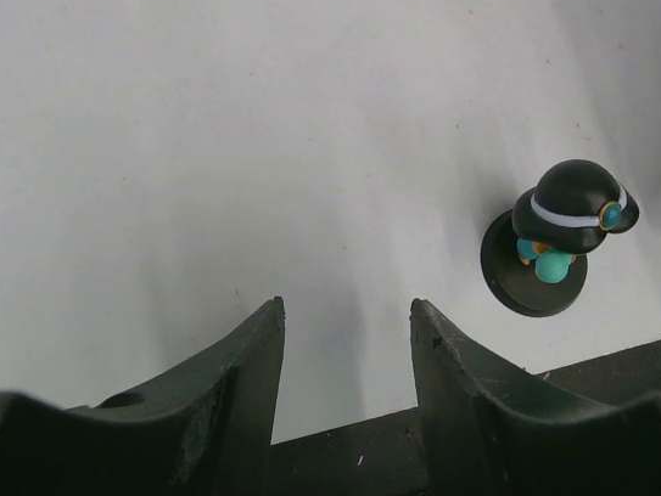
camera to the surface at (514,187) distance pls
20.2 centimetres
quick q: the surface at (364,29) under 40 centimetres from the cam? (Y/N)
Y
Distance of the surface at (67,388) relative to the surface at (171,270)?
5.4 centimetres
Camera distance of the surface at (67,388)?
17.1 centimetres
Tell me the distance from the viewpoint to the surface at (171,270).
18.2 centimetres
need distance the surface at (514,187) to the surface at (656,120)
8.2 centimetres
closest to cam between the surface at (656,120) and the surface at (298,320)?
the surface at (298,320)
